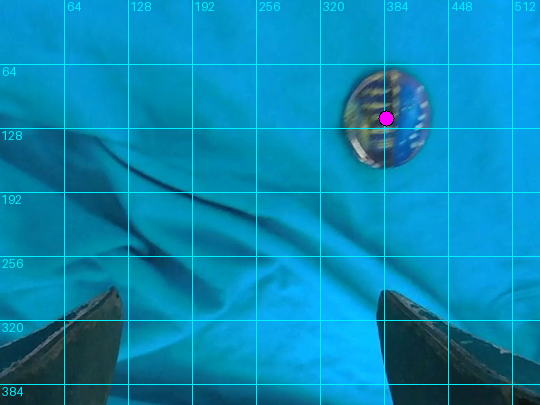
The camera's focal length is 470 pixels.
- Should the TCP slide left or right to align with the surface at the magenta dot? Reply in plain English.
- Compared with the jaws, the surface at the magenta dot is off to the right.
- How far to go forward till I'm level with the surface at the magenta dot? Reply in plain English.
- Ignoring sideways offset, the surface at the magenta dot is ahead of the fingertips along the gripper's axis by 3.9 inches.
